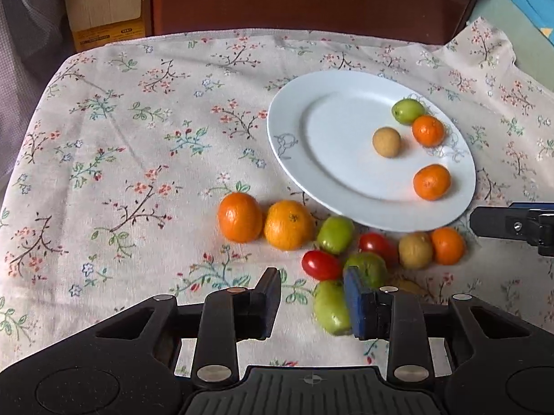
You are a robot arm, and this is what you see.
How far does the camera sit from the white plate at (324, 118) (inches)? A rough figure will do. The white plate at (324, 118) sits about 13 inches away.
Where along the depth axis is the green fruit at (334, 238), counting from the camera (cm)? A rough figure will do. 22 centimetres from the camera.
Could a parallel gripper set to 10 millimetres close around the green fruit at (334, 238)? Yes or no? no
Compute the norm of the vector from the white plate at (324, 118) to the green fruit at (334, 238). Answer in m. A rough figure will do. That's roughly 0.14 metres.
